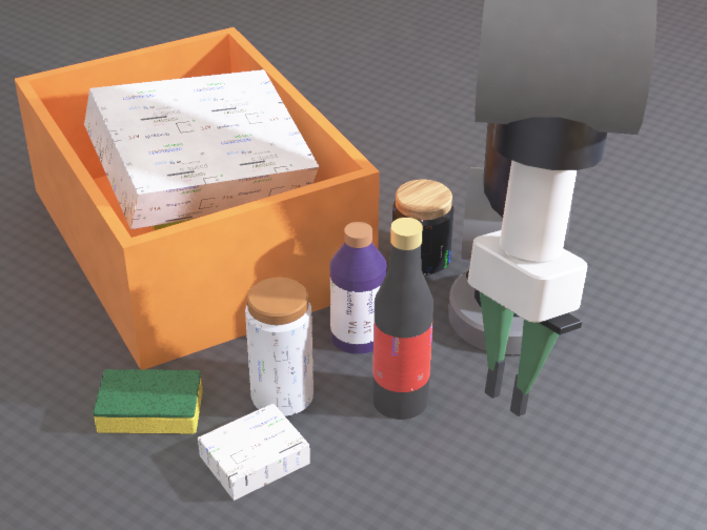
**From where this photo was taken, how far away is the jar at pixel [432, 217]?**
About 1.40m

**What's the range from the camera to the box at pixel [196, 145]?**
About 1.33m

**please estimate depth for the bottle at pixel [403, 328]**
About 1.19m

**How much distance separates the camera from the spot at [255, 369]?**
About 1.23m

